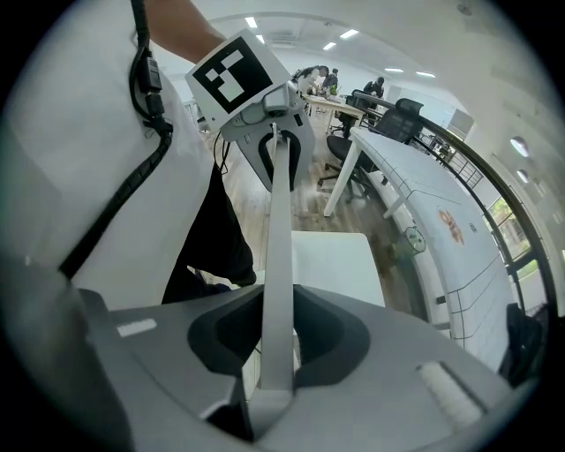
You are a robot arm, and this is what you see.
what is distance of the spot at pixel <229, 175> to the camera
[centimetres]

151.0 cm

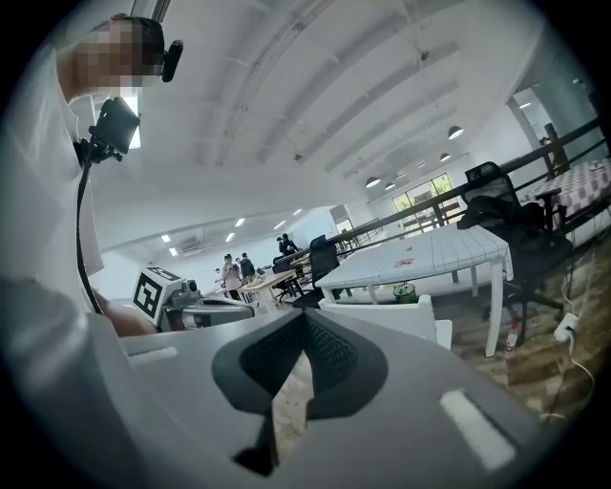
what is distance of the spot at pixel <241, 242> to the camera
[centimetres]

594.8 cm

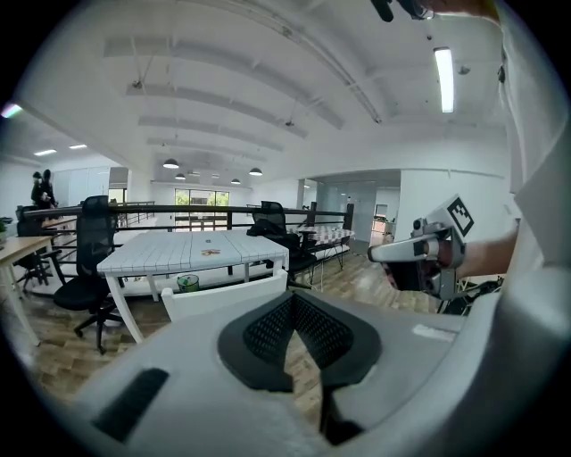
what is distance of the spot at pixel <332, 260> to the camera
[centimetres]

284.1 cm

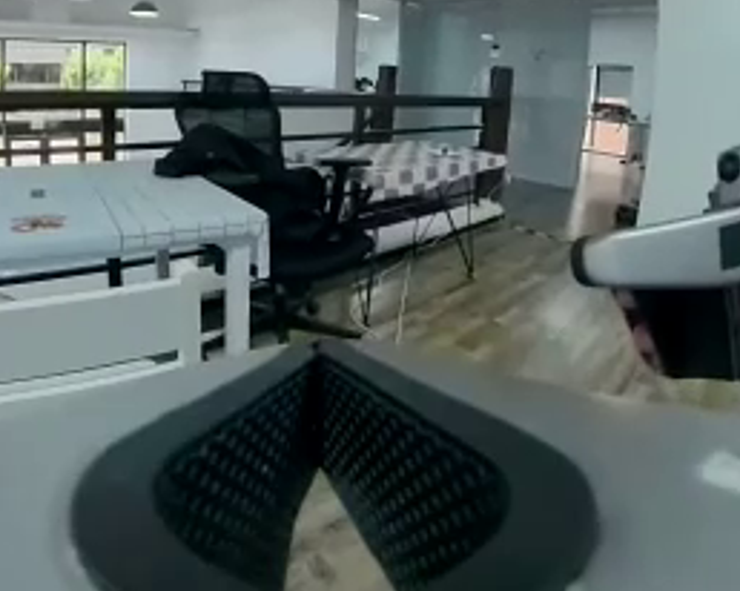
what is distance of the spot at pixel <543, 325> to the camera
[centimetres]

221.3 cm

